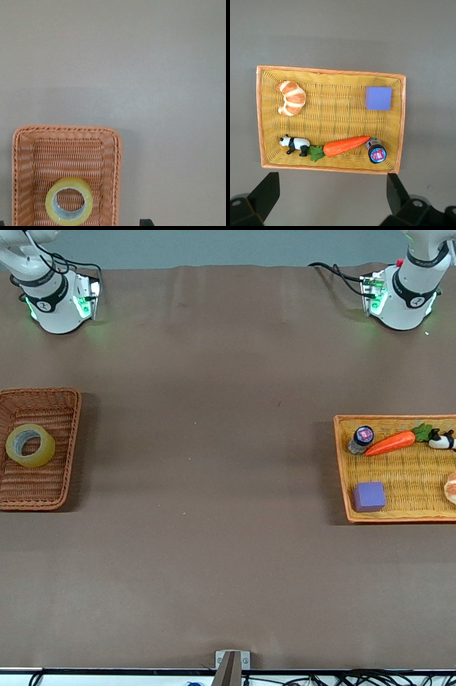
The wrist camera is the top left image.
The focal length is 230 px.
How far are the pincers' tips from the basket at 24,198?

0.419 meters.

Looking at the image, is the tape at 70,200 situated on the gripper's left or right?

Left.

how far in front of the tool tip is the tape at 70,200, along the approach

0.406 meters.

